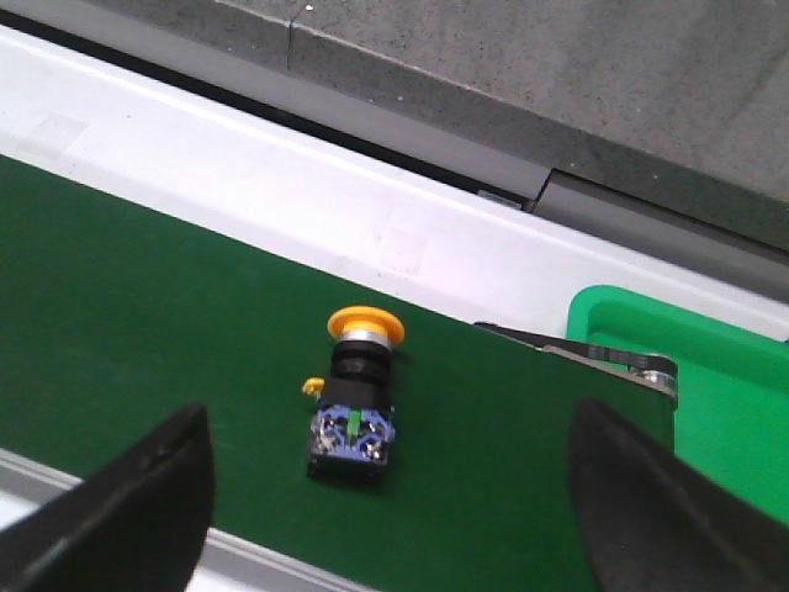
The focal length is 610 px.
[request] How close are the fingertips to the button at pixel [355, 395], distance-wise? Round it.
[reply] Around 0.16 m.
[request] How close are the fingertips to the green bin at pixel [689, 382], distance-wise? Round it.
[reply] Around 0.38 m.
